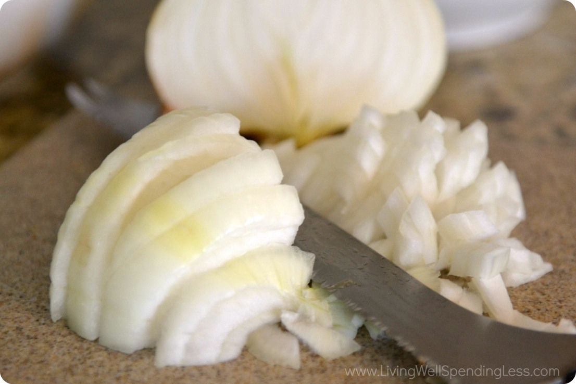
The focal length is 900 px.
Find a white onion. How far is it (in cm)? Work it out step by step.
Pixel: (190, 251)
Edges: (75, 200), (361, 322)
Size in pixels = √((361 − 75)² + (322 − 200)²) = 311 px
True size ≈ 8.0 cm
Distance = focal length × true size / size in pixels = 900 × 8.0 / 311 = 23.2 cm
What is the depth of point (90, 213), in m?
0.234
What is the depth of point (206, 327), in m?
0.229
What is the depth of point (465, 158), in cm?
26.9
